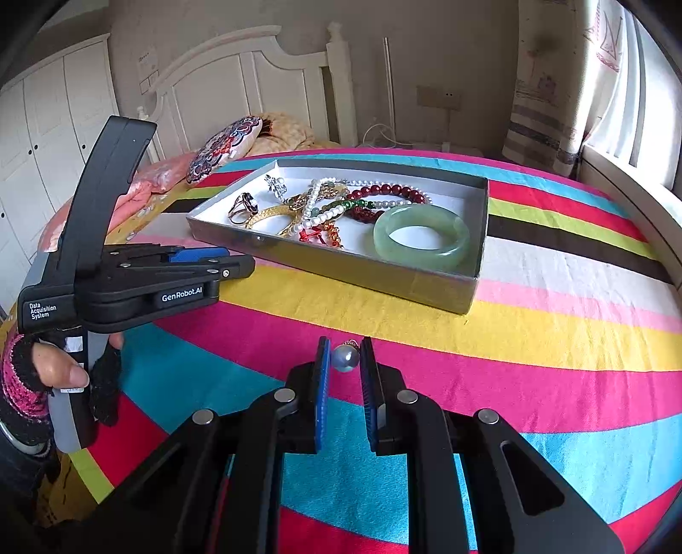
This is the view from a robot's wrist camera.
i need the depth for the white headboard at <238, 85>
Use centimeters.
roughly 93.8 centimeters
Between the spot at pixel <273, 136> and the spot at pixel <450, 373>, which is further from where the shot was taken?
the spot at pixel <273, 136>
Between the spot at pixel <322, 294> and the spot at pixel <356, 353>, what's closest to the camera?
the spot at pixel <356, 353>
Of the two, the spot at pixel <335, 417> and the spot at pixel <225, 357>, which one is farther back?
the spot at pixel <225, 357>
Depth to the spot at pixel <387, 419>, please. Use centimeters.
roughly 6.9 centimeters
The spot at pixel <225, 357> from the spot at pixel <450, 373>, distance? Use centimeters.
roughly 13.9 centimeters
